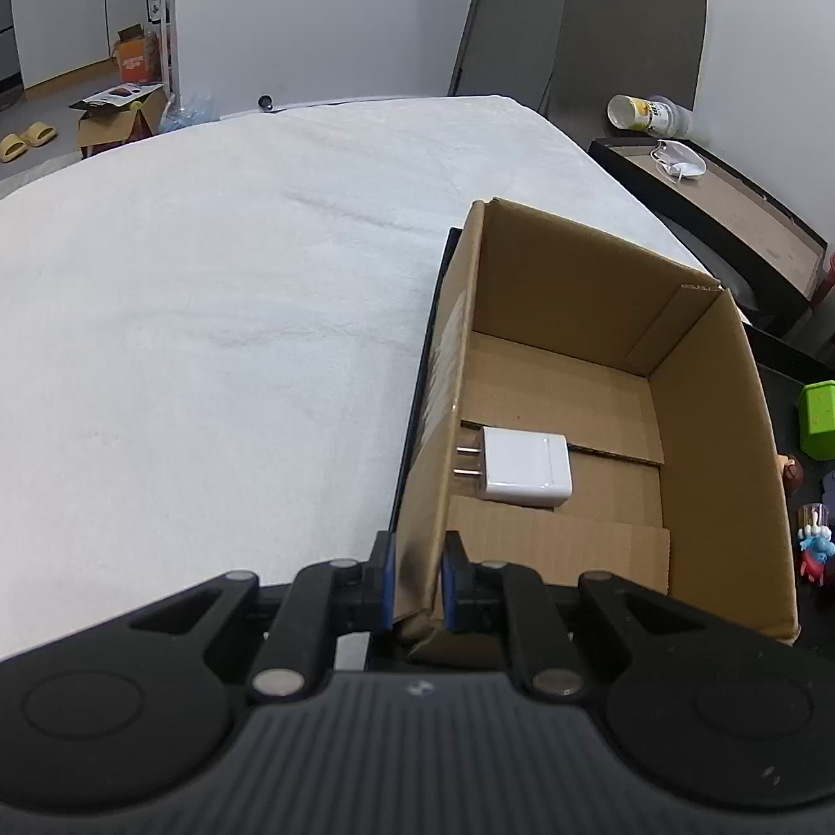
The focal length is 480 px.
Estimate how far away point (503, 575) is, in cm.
10.1
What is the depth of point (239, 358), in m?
0.26
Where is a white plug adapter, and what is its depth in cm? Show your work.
Pixel: (527, 467)
Opposite edges: (510, 503), (518, 430)
Size in the image = √((518 − 510)² + (503 − 430)²) = 73 px
Physical size ≈ 3.7 cm
Depth = focal length × physical size / size in the image = 480 × 3.7 / 73 = 24.3 cm
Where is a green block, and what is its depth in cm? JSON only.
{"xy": [826, 430], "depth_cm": 27.0}
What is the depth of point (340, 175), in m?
0.37
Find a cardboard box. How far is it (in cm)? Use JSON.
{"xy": [102, 131], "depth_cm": 88.5}
